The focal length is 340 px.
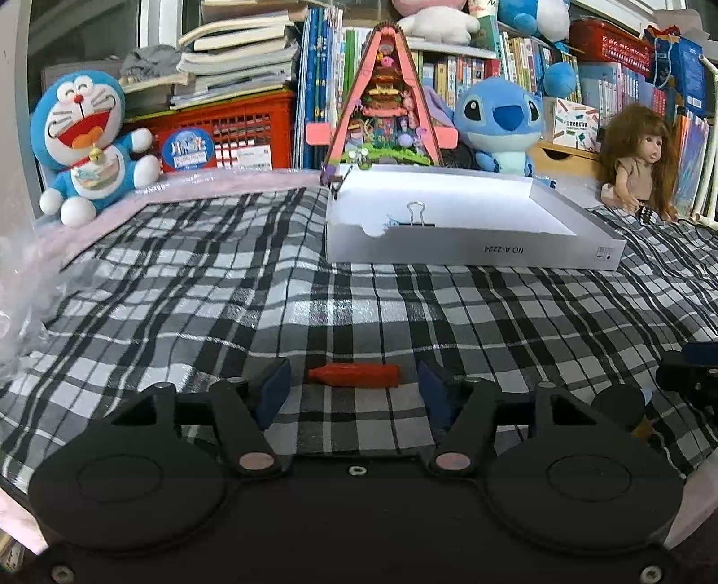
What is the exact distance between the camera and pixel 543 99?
20.91 inches

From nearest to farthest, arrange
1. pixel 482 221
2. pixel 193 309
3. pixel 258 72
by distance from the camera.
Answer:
1. pixel 193 309
2. pixel 482 221
3. pixel 258 72

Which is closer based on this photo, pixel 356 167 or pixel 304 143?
pixel 356 167

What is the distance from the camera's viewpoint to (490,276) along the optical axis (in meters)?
0.26

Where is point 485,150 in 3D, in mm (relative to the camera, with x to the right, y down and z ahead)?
(198, -205, 461)

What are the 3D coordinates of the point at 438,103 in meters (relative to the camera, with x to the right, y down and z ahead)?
(0.130, -0.286, 0.471)

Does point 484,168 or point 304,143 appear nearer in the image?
point 484,168

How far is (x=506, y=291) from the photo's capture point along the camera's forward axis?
0.774 ft

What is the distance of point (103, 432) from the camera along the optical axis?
5.7 cm

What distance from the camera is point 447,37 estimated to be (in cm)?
47.3

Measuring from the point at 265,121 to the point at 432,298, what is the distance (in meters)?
0.43

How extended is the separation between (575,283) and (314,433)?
0.25 m

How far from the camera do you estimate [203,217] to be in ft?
1.17

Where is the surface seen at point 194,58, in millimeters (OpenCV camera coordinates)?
(-267, -370, 411)

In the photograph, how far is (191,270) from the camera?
25.5 cm

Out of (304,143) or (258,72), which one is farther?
(304,143)

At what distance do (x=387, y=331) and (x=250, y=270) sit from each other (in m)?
0.13

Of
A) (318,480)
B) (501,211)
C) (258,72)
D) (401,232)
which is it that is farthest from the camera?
(258,72)

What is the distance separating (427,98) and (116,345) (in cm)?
52.3

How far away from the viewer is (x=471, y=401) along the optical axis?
3.32 inches

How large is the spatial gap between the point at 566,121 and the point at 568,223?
317mm

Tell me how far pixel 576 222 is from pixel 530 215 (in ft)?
0.21

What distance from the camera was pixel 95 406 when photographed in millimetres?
133
